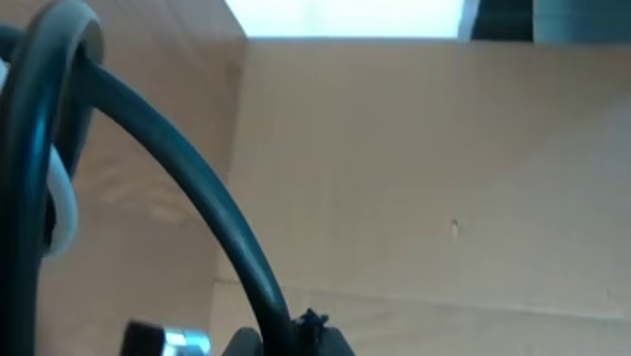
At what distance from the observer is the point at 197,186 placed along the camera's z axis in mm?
89

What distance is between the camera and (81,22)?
0.077 metres

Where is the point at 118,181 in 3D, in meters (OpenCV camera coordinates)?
(-0.203, 0.003, 0.591)

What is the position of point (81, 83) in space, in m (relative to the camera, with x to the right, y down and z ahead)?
(-0.033, -0.013, 0.079)

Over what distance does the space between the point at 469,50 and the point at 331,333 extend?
0.906 metres

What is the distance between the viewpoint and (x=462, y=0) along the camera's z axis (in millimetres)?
836

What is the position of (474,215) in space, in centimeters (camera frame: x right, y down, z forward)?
(23.6, 5.5, 88.1)

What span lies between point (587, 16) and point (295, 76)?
18.47 inches

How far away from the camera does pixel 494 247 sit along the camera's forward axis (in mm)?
868

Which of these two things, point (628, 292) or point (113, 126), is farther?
point (628, 292)

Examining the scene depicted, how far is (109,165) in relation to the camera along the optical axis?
1.877 feet

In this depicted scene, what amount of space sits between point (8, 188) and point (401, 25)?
90.3 centimetres

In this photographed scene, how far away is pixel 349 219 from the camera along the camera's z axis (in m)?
0.911

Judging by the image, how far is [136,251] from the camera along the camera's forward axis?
2.121ft

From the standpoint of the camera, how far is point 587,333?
82.7 cm

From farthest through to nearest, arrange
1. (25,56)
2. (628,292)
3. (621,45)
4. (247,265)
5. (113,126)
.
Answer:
(621,45) > (628,292) > (113,126) > (247,265) > (25,56)

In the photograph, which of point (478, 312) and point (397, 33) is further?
point (397, 33)

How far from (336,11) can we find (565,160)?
1.337 ft

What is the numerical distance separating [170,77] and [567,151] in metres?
0.583

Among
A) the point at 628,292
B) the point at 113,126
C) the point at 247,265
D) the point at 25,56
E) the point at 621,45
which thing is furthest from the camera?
the point at 621,45

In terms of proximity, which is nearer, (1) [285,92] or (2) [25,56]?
(2) [25,56]

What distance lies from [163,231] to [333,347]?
0.659m

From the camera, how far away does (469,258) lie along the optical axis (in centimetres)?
87.3
